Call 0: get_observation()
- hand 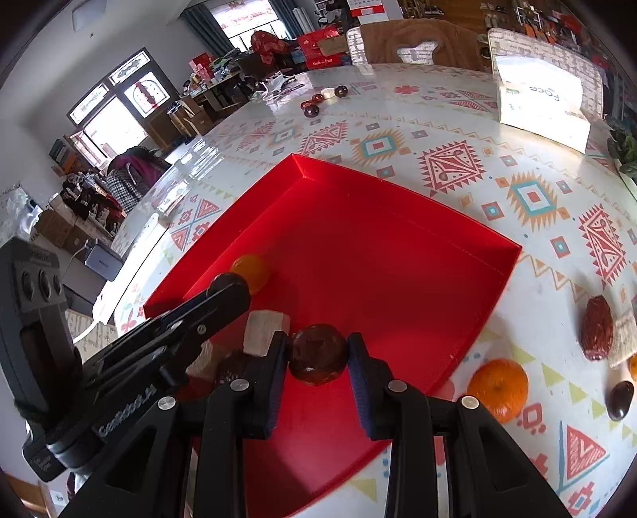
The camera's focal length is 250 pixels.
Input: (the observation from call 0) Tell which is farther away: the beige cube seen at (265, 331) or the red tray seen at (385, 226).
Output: red tray
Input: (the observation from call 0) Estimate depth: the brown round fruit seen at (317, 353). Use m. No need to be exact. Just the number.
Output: 0.10
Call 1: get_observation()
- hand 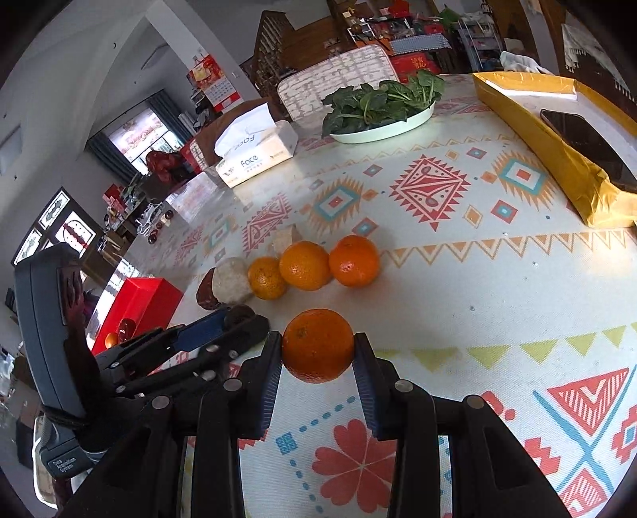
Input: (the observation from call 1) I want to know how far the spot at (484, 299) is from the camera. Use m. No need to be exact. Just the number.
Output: 0.11
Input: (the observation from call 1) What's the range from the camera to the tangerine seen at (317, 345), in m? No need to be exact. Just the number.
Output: 0.10
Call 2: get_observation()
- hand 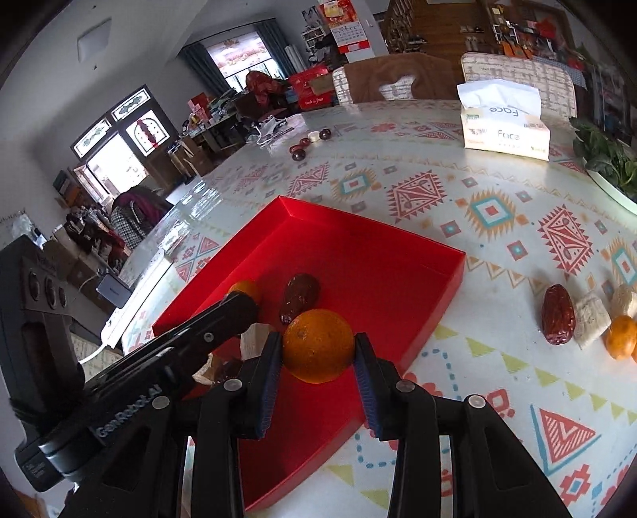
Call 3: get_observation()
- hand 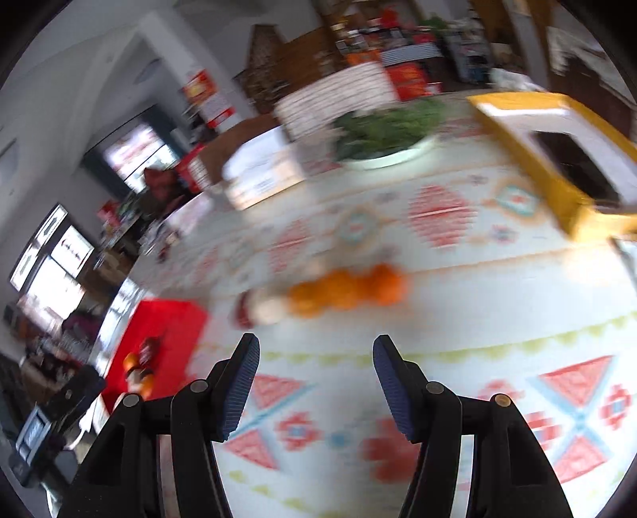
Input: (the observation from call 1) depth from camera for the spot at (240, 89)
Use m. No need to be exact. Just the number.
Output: 1.97
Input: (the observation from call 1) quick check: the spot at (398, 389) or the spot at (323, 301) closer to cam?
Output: spot at (398, 389)
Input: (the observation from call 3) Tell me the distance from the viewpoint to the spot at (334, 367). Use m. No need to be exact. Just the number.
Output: 0.18
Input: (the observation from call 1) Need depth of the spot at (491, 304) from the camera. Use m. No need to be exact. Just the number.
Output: 0.11
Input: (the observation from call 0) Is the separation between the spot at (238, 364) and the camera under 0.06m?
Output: No.
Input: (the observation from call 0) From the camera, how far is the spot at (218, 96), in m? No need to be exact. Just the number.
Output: 3.07
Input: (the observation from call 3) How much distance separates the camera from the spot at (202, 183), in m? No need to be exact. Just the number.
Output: 0.99
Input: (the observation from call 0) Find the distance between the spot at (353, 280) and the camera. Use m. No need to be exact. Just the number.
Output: 0.18
